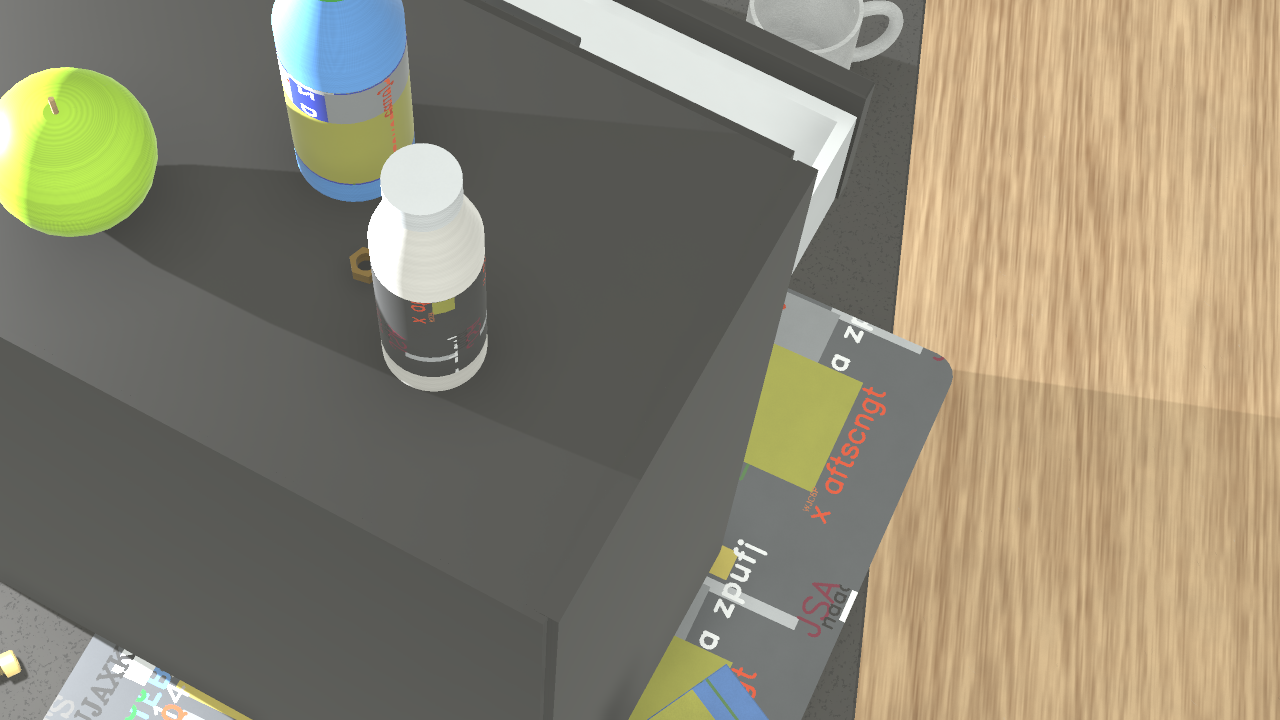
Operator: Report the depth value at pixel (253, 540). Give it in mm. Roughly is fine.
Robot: 985
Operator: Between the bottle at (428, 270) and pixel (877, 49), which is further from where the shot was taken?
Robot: pixel (877, 49)
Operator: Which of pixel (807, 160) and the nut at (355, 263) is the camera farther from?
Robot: pixel (807, 160)
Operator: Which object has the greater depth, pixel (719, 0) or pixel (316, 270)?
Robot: pixel (719, 0)
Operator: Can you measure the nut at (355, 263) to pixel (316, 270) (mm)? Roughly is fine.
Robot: 18
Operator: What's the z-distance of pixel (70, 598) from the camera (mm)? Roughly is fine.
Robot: 1322
